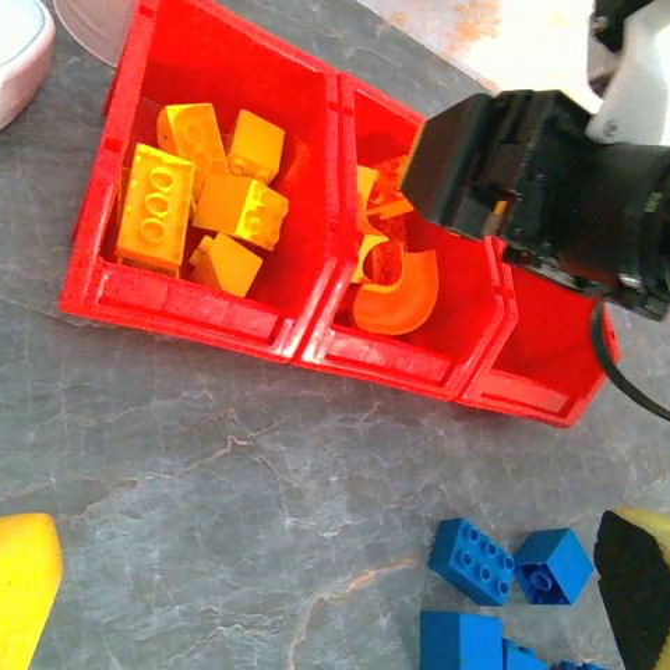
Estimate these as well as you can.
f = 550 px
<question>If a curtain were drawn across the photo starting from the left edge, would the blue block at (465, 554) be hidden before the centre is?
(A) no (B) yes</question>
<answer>(A) no</answer>
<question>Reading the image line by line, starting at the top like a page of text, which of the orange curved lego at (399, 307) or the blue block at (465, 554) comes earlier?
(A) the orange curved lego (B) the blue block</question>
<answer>(A) the orange curved lego</answer>
